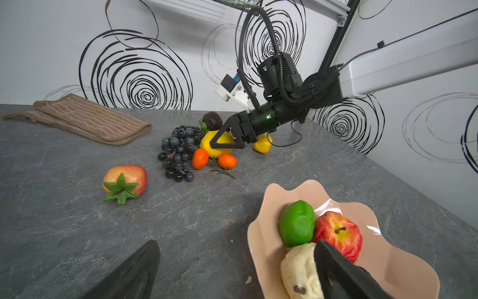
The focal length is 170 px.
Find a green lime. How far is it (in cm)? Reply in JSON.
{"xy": [297, 217], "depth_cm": 24.6}
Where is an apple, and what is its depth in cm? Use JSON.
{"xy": [336, 229], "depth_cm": 23.7}
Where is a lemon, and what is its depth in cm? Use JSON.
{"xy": [226, 138], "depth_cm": 37.7}
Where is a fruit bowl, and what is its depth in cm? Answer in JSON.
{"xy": [404, 274], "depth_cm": 23.4}
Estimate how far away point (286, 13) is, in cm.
61.8
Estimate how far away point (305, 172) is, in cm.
46.4
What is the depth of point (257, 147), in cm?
46.8
